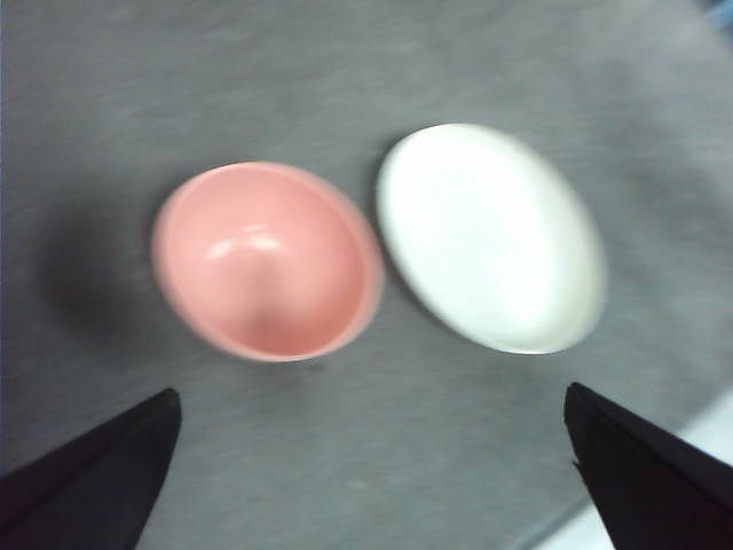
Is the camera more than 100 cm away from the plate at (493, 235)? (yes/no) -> No.
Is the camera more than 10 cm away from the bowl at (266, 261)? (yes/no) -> Yes.
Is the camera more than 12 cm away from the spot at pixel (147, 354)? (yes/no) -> Yes.
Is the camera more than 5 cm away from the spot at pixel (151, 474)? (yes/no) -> Yes.
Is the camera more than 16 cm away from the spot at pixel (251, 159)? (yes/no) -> Yes.
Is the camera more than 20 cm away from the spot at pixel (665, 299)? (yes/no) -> Yes.
